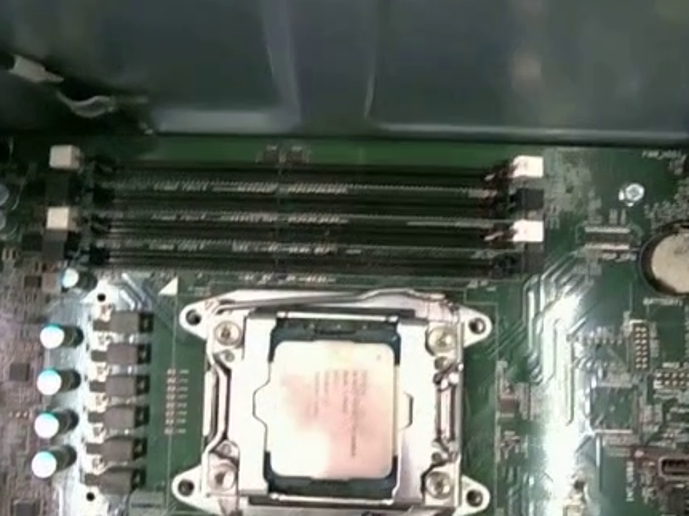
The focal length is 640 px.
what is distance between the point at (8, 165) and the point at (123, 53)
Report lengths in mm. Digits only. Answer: 78
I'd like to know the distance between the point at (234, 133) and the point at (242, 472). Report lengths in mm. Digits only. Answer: 113
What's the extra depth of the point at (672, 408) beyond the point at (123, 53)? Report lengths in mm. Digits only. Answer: 40
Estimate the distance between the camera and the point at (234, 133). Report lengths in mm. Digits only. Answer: 220
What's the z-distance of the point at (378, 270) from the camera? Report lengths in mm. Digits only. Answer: 212
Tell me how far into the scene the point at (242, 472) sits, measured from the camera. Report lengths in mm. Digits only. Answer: 196
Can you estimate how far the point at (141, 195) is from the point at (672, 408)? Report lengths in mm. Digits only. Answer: 190
